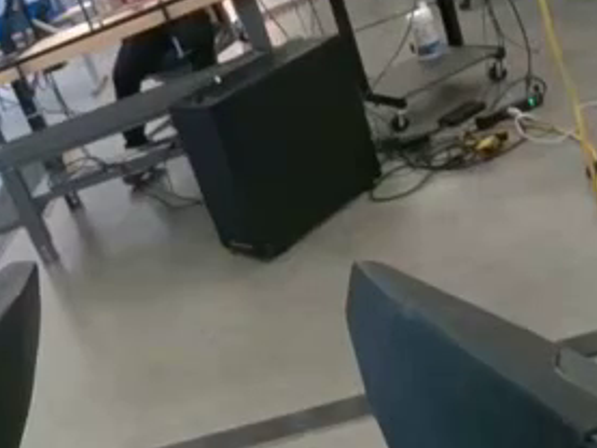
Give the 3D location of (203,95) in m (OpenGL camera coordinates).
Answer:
(-0.277, 0.373, -2.028)

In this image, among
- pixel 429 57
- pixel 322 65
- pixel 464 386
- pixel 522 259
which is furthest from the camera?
pixel 429 57

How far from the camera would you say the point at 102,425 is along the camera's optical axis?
1.662 m

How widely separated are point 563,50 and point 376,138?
0.833 m

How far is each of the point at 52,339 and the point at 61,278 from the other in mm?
382

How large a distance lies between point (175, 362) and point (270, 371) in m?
0.277

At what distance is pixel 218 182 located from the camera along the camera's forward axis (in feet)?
6.743

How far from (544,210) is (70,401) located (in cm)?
130.8

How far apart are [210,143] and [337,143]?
451 millimetres

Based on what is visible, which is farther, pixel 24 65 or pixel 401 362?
pixel 24 65

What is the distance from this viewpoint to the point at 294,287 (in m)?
1.984

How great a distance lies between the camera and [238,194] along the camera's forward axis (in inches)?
79.85

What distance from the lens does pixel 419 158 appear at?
238.6 centimetres

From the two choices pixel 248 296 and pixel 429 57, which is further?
pixel 429 57

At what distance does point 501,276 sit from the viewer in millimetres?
1742

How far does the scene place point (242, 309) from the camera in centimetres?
195.4

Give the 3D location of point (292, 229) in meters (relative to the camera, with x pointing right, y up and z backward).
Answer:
(-0.028, -0.015, -2.180)

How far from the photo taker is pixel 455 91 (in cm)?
272.1

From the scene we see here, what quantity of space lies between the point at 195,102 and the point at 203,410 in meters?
0.866

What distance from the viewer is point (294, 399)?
1595mm

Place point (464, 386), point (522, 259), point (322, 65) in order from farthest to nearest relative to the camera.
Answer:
point (322, 65)
point (522, 259)
point (464, 386)

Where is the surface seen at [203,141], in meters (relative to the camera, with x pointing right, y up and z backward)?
(-0.273, 0.237, -2.001)

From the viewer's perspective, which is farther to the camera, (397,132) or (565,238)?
(397,132)
